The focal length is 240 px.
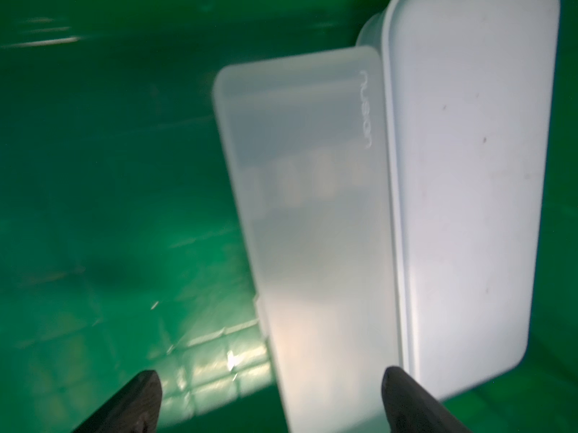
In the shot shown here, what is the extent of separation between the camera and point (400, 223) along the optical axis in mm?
121

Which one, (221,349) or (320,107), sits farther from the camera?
(221,349)

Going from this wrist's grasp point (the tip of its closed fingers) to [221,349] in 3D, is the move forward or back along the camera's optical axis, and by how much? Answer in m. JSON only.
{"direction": "forward", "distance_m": 0.040}

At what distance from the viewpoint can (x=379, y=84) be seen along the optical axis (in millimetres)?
107

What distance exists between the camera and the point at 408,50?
103 millimetres

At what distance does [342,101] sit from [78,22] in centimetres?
10.8

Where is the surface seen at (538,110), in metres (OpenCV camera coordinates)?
(0.122, -0.049, 0.129)

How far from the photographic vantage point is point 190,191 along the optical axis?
0.370 ft

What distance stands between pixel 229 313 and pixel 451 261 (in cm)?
12.2

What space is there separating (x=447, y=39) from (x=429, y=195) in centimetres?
6.1

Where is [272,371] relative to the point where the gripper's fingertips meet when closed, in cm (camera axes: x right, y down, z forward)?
(-0.5, 3.6, 5.3)

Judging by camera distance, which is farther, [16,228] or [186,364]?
[186,364]

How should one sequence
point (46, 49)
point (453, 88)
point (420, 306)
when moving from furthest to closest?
point (420, 306), point (453, 88), point (46, 49)

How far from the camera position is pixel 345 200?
0.116m

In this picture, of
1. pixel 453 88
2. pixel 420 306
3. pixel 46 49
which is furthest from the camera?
pixel 420 306

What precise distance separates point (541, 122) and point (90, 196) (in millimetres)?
218

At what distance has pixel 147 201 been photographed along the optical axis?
10.8 centimetres

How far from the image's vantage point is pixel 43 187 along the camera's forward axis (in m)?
0.096

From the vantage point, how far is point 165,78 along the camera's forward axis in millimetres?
102

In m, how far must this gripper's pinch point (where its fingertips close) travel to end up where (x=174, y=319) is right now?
0.062

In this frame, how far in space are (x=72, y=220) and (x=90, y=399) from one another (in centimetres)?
9.0

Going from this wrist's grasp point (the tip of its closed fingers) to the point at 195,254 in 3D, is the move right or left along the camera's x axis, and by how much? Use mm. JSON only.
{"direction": "left", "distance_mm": 42}

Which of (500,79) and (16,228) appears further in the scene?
(500,79)

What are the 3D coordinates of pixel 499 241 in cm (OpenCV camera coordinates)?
(11.4, 1.3, 14.0)

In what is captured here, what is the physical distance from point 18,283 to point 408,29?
0.193 m

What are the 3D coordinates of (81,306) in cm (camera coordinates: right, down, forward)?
(-9.9, 4.0, 10.8)

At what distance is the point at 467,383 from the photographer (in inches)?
6.30
